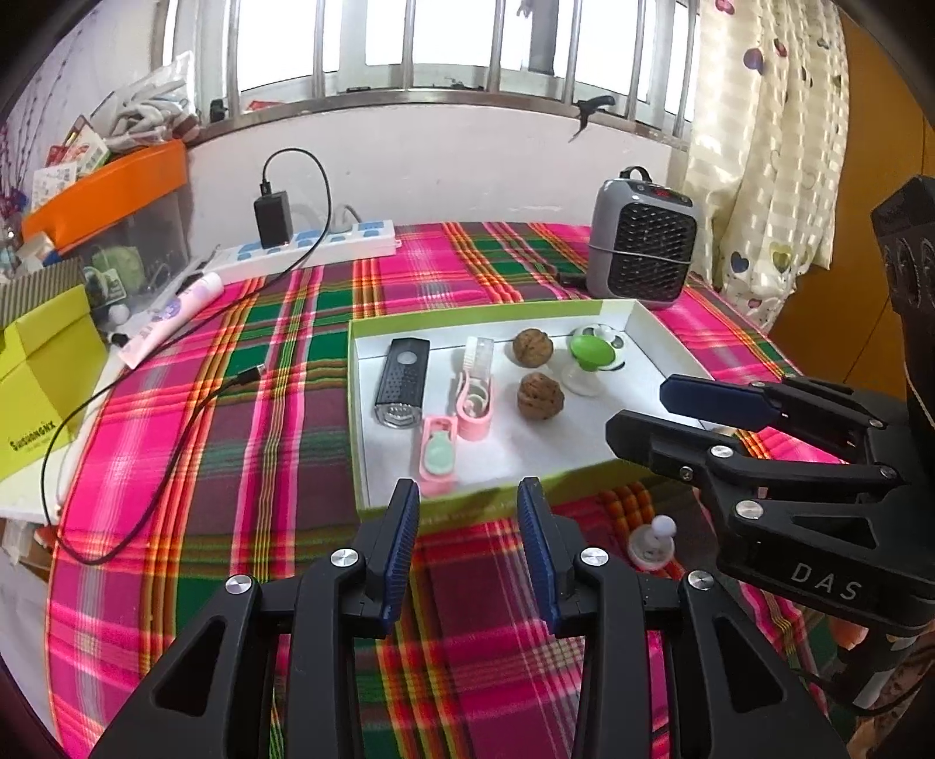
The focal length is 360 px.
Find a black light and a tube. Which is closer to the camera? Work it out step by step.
Black light: at (402, 383), depth: about 21.1 cm
Tube: at (170, 319), depth: about 27.2 cm
Compare the depths: 21.1 < 27.2
Closer to the camera: black light
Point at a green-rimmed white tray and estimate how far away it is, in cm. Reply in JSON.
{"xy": [655, 327], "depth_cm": 26.8}
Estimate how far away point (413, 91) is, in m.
0.40
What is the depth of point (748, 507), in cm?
6.3
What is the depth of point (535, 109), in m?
0.45
